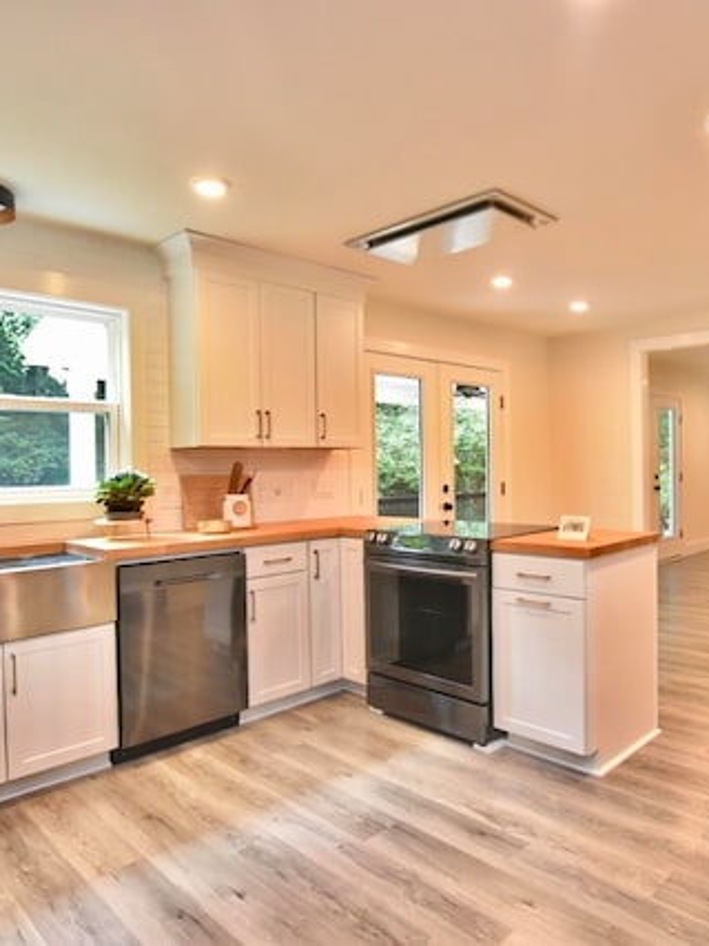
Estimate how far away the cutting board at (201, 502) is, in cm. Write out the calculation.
Endpoints: (195, 473), (195, 530)
Real size ≈ 31.1 cm
Size in the image = 530 − 473 = 57 px
Focal length ≈ 690 px
Depth = focal length × real size ÷ size in the image = 690 × 31.1 ÷ 57 = 376.5 cm
